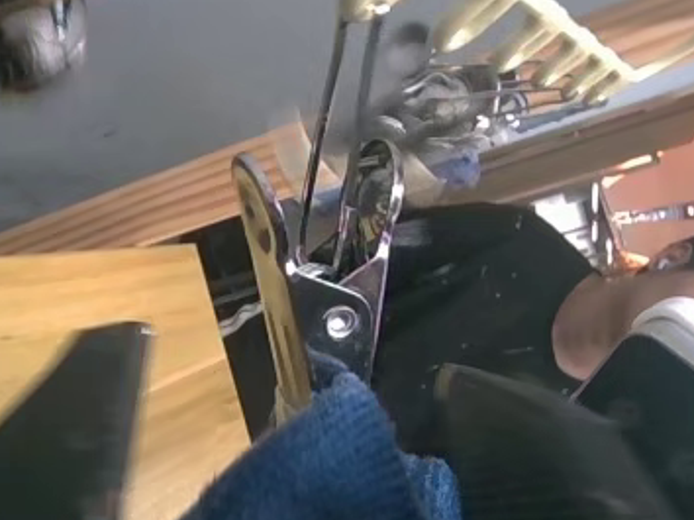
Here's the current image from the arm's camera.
Operator: Could you estimate how much farther the spot at pixel (510, 285) is from the camera than the spot at pixel (663, 311) (m)? Leave out the unit.
Robot: 0.78
Operator: the depth at the person at (500, 305) (m)? Leave out the unit.
Robot: 0.94
Operator: In this picture, how far from the camera is the spot at pixel (226, 489) (m)? Leave out the unit.
Robot: 0.10
Operator: Work out how far the spot at pixel (591, 434) is from the camera's viewpoint. I need it in m. Leave out the unit.
Robot: 0.09
Operator: Calculate the distance from the spot at pixel (663, 311) to the person at (500, 305). I need it in m. Leave out the unit.
Robot: 0.78
Operator: Which has the larger distance to the camera, the spot at pixel (604, 297) or the spot at pixel (687, 436)?
Robot: spot at pixel (604, 297)
